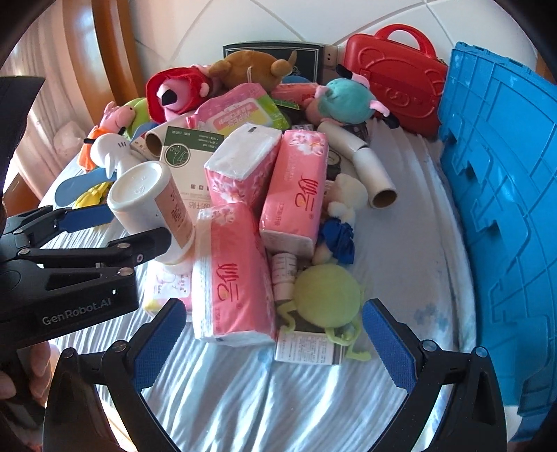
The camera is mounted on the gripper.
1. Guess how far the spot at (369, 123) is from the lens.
The camera is 440 millimeters from the spot at (369, 123).
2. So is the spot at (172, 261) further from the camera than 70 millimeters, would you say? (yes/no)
Yes.
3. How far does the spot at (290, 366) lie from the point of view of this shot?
The spot at (290, 366) sits about 184 millimeters away.
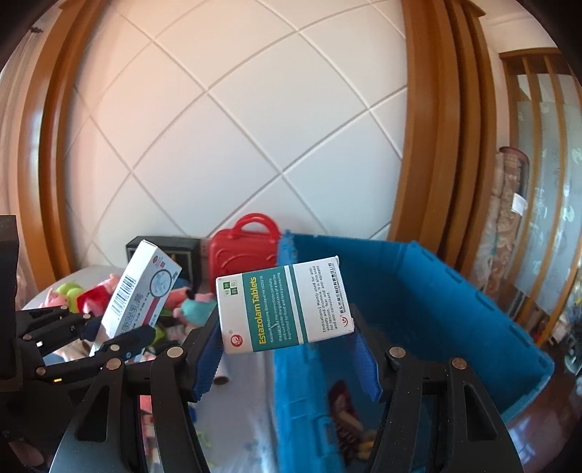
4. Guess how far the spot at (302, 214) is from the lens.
The camera is 818 millimeters from the spot at (302, 214).
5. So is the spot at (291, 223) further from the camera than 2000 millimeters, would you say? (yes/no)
No.
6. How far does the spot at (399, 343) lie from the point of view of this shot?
The spot at (399, 343) sits about 563 millimeters away.
